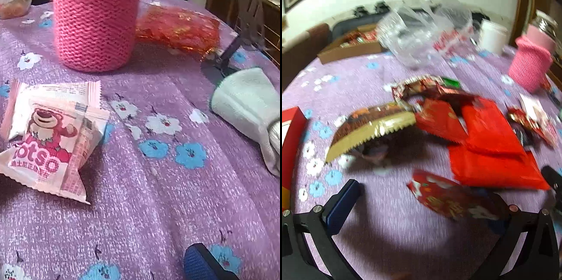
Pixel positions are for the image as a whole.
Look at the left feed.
Between the spot at pixel [131, 251] and the pink knitted sleeve at [96, 14], what's closest to the camera?
A. the spot at pixel [131, 251]
B. the pink knitted sleeve at [96, 14]
A. the spot at pixel [131, 251]
Could you estimate how far the spot at pixel [209, 49] is from the camera?
A. 27.3 cm
B. 13.5 cm
C. 6.7 cm
D. 55.1 cm
A. 27.3 cm
What is the distance between the camera and the spot at pixel [215, 72]?
A. 26.6 cm
B. 5.5 cm
C. 58.3 cm
D. 12.1 cm
A. 26.6 cm
Check whether the distance from the camera to the spot at pixel [155, 88] exceeds 9.5 cm.
A. No
B. Yes
B. Yes
